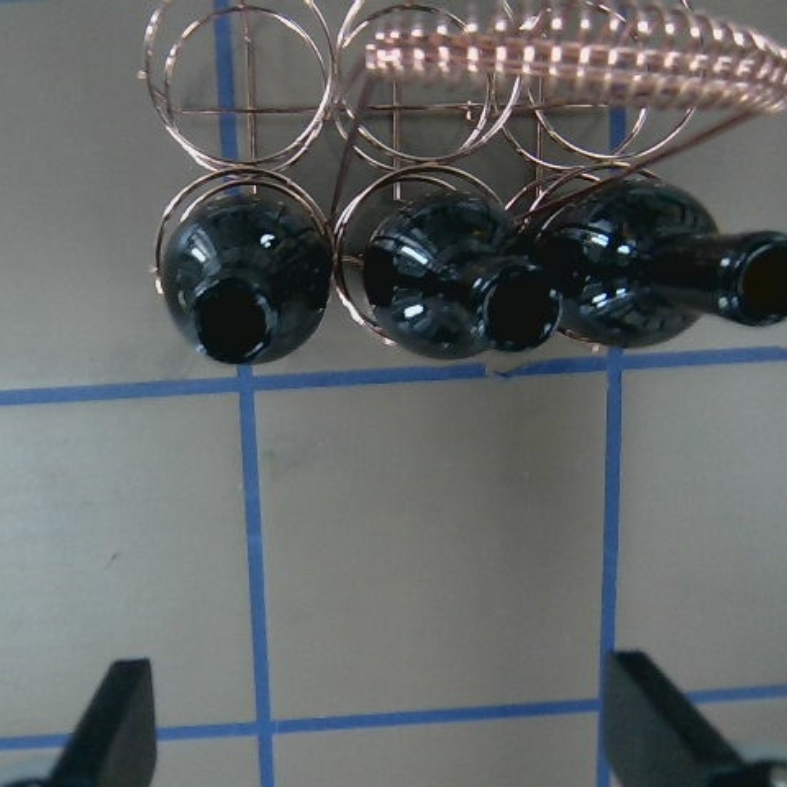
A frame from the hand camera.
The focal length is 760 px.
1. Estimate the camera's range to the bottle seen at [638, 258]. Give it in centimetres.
about 29.7 centimeters
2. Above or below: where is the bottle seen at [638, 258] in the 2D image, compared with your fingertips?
above
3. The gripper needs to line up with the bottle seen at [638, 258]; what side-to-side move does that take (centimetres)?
right 11.4 centimeters
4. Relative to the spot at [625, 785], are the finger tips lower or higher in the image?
higher
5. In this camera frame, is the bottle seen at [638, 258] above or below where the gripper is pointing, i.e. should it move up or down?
up
